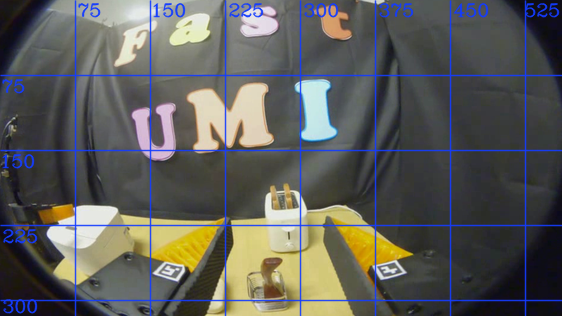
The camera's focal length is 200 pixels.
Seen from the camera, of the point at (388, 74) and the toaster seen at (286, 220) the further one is the point at (388, 74).
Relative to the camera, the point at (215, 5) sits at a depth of 68.4 cm.
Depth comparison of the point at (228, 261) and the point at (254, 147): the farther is the point at (254, 147).
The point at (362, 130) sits 82.7 cm from the camera.
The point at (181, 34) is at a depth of 70.3 cm.
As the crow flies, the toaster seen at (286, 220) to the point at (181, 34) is 109.4 cm.
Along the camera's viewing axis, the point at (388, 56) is 79.0 cm out.
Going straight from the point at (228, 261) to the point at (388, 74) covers 119.0 cm.
